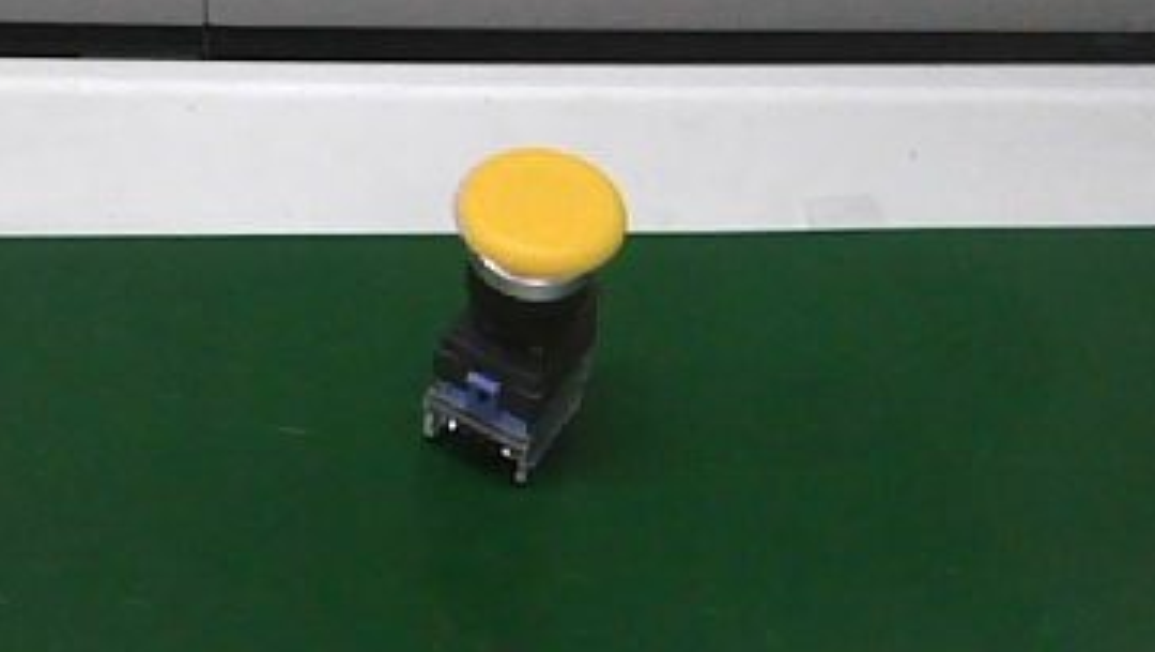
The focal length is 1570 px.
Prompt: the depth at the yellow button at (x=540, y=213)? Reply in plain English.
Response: Around 33.1 cm.

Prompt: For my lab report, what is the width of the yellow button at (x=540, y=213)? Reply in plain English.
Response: About 3.5 cm.

